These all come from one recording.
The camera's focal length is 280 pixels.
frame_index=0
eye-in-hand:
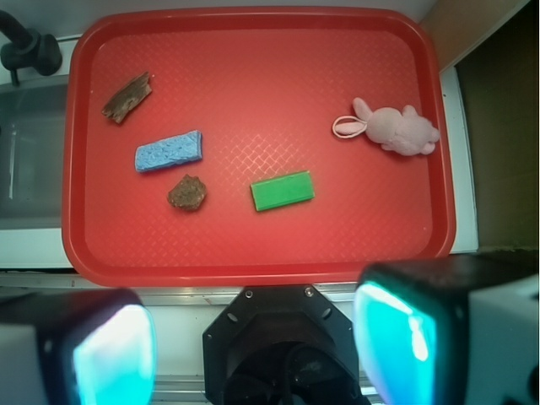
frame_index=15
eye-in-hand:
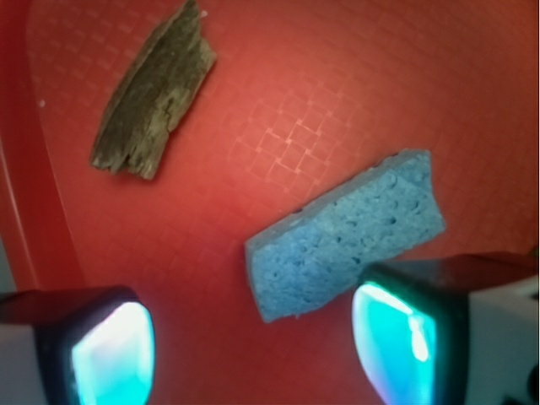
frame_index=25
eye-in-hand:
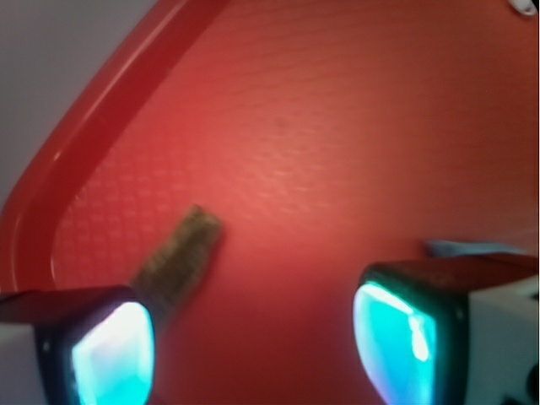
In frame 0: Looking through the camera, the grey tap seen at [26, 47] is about 277 millimeters away.
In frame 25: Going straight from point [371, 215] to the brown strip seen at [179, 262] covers 88 millimeters.
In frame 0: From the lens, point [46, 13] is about 286 millimeters away.
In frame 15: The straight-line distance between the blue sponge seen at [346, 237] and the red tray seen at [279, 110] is 55 millimeters.
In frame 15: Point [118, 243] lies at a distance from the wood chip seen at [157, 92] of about 60 millimeters.
